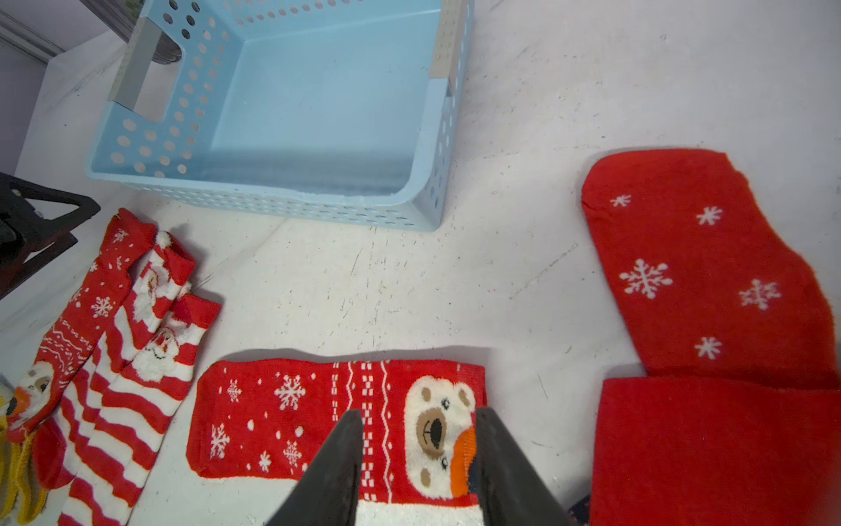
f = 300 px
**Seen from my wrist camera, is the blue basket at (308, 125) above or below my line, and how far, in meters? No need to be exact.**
0.07 m up in the wrist view.

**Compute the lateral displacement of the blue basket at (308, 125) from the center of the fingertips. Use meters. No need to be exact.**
Estimate: 0.11 m left.

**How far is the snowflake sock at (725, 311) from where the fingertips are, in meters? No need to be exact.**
Something like 0.18 m.

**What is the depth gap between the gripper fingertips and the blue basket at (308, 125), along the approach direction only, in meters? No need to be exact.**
Around 0.25 m forward.

